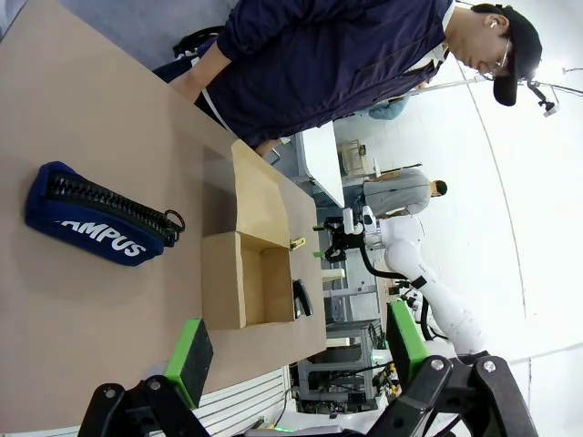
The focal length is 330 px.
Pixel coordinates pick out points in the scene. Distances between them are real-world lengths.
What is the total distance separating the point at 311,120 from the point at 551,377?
414.4 cm

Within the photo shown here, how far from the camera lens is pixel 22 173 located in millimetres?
307

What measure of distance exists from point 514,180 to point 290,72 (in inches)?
158.26

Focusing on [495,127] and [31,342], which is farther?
[495,127]

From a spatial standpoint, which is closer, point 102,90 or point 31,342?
point 31,342

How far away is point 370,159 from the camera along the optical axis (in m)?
4.532

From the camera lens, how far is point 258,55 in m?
0.681

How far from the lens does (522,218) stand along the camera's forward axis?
338.2 centimetres

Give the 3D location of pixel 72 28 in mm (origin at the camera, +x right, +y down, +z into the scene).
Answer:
(-352, -312, 376)

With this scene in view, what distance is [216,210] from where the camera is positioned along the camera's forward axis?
0.699m

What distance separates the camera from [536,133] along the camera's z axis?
11.324 ft

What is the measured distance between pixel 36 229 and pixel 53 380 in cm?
18.7

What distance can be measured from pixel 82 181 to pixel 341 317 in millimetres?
3331

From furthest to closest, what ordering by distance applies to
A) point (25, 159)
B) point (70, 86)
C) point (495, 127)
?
point (495, 127), point (70, 86), point (25, 159)

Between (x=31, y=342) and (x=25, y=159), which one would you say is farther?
(x=25, y=159)

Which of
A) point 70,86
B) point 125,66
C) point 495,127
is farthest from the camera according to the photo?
point 495,127

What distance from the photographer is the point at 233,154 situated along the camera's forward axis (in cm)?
65.9

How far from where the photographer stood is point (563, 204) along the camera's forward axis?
3.124m

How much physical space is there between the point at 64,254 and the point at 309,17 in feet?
2.008

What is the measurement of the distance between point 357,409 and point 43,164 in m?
2.728

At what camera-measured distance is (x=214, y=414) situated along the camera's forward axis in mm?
738

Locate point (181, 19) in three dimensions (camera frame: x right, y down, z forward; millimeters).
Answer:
(-741, -1367, 1832)

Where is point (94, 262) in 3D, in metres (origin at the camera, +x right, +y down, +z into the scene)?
(-0.275, 0.055, 0.399)
